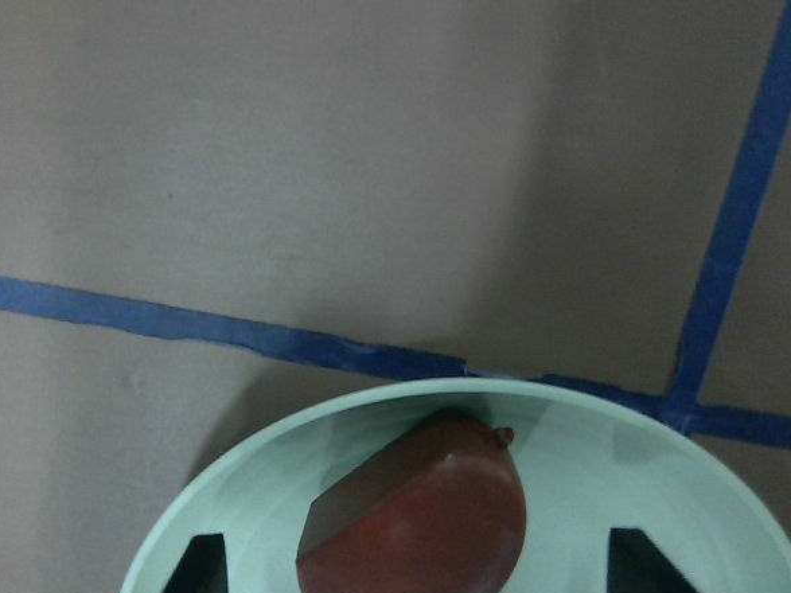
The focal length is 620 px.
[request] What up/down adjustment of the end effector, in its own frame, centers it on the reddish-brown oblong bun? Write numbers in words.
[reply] up seven millimetres
